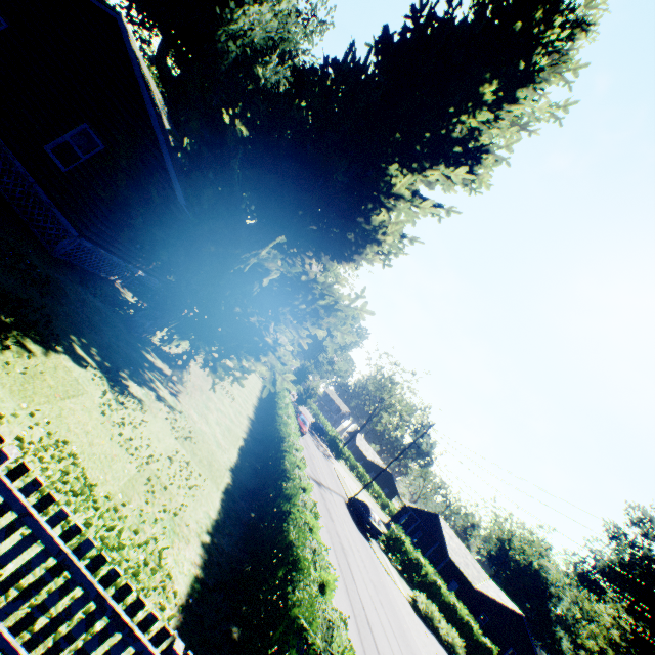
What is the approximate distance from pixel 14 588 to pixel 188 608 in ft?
9.54

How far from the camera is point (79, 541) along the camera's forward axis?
4.61 metres

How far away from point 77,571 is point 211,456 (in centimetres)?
797

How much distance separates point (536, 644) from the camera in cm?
5997

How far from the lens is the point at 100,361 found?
28.7 feet

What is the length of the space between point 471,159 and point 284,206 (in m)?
8.80

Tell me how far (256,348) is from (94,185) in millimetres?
7911

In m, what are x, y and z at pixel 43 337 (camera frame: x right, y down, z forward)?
(-6.31, 0.22, 7.28)

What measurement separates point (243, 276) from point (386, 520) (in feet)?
203

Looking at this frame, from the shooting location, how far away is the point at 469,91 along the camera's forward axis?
493 inches

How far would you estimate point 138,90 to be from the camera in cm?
1152

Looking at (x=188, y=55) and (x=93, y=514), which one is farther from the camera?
(x=188, y=55)

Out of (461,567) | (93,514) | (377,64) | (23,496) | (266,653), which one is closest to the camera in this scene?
(23,496)

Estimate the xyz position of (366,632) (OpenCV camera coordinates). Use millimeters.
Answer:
(1438, 11150, 11953)

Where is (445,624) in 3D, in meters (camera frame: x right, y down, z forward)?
(8.63, 21.72, 23.92)

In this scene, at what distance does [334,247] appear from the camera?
1404cm

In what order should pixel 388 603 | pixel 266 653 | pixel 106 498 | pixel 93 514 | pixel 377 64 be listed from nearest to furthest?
pixel 266 653
pixel 93 514
pixel 106 498
pixel 377 64
pixel 388 603

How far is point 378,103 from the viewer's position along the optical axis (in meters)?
13.6

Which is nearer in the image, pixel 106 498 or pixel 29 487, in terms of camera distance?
pixel 29 487

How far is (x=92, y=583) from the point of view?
3.15 metres

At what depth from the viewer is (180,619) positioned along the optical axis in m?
5.23

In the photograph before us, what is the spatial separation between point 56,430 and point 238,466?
764 cm

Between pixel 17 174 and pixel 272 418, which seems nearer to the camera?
pixel 17 174
